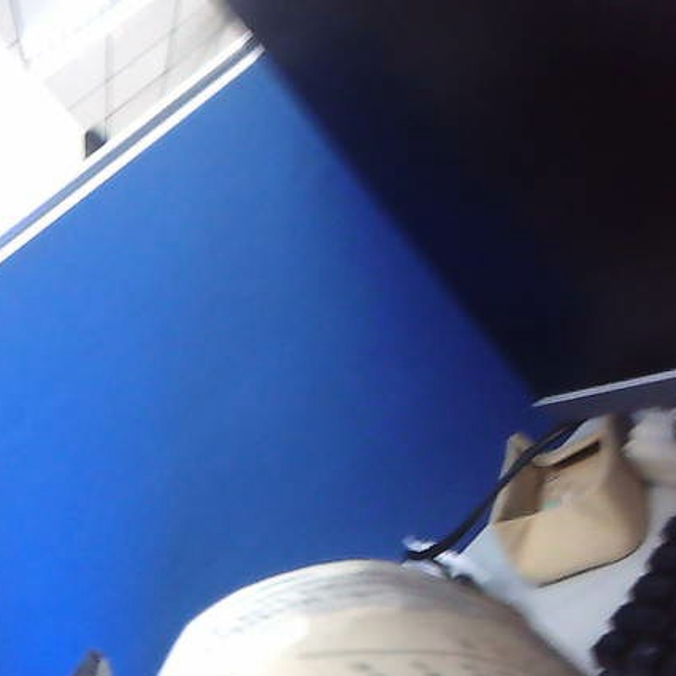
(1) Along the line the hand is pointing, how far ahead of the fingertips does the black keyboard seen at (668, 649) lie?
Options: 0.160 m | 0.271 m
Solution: 0.160 m
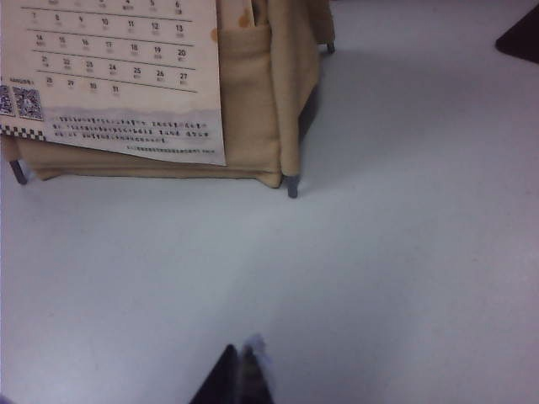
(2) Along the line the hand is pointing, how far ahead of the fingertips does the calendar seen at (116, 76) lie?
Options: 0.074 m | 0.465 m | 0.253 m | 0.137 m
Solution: 0.137 m
